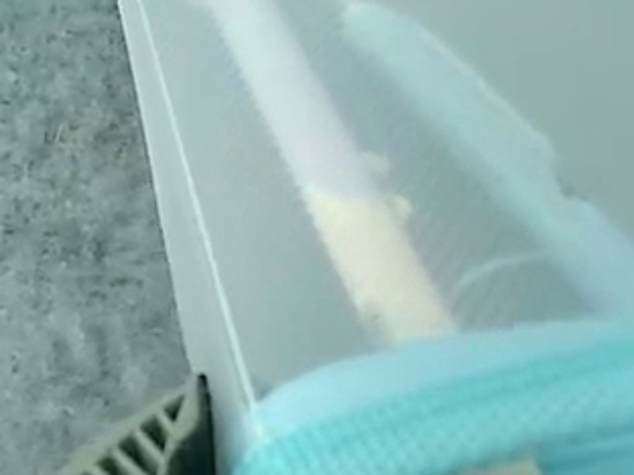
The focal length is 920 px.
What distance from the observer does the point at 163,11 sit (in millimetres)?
185

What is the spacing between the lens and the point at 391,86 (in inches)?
7.21

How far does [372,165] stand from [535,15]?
2.26 inches

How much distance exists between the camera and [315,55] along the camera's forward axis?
18.2 cm

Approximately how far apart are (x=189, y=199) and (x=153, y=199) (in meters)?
0.02

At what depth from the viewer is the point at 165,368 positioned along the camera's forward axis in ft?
0.56

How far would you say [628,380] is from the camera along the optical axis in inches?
4.39

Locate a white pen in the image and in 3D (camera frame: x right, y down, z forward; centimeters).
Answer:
(279, 70), at (-0.7, -3.1, 17.5)

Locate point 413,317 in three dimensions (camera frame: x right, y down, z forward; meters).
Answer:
(0.016, 0.013, 0.148)

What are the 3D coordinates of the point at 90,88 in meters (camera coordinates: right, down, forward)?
(-0.047, -0.031, 0.191)

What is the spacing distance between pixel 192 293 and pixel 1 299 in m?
0.04

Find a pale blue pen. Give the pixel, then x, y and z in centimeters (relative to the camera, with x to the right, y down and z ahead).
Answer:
[565,246], at (4.6, 0.2, 17.0)

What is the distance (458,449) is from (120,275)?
0.09 m

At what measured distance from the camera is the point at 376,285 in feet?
0.50

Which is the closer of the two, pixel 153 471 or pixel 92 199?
pixel 153 471

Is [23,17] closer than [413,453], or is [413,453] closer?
[413,453]

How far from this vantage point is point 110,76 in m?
0.19

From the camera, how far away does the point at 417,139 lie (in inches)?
7.01
